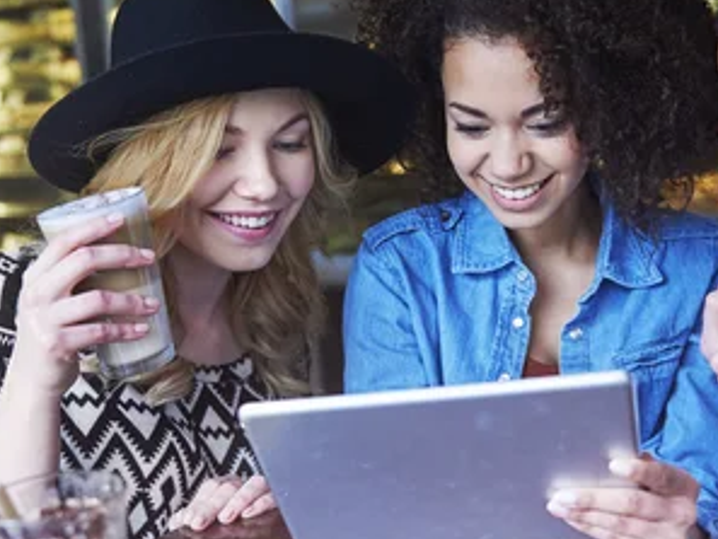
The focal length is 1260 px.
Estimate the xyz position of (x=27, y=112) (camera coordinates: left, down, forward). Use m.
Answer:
(1.34, -0.63, 5.16)

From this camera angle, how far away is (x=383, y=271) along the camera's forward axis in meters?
1.80

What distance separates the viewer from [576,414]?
103cm

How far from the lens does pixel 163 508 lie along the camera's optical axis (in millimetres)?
1591

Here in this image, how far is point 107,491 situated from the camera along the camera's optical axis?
921 mm

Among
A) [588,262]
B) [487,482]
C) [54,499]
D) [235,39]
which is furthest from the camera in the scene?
[588,262]

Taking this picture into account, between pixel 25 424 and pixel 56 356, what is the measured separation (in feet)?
0.37

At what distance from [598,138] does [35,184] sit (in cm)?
394

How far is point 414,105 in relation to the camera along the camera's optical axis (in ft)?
5.94

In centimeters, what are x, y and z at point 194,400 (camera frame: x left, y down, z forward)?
(22, 17, 166)

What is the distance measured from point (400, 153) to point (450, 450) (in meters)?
0.99

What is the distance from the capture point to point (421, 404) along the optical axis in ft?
3.35

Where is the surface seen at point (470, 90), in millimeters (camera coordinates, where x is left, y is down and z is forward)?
(-149, -240, 1683)

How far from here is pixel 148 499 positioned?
62.5 inches

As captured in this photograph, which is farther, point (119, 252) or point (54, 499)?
point (119, 252)

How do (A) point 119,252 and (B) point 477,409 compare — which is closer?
(B) point 477,409

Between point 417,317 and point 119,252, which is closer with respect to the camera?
point 119,252

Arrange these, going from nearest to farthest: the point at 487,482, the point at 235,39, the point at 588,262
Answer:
the point at 487,482, the point at 235,39, the point at 588,262

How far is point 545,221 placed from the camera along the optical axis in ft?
5.88

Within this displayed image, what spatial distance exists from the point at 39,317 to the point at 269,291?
0.53m

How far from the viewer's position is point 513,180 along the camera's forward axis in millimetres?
1632

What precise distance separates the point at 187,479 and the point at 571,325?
0.57 m

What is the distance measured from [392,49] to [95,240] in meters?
0.78
